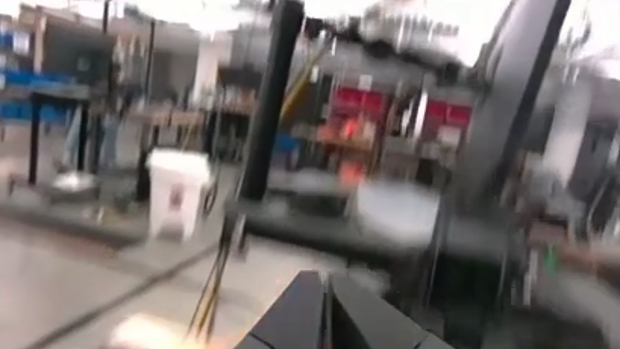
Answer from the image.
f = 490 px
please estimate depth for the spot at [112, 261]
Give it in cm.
306.5 cm
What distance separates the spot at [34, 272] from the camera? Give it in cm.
270.9 cm
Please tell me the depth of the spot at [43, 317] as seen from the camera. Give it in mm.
2250 mm
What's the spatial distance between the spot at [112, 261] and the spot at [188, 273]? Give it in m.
0.495 m
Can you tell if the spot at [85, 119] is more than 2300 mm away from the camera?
yes
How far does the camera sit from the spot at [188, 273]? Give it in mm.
3101 mm
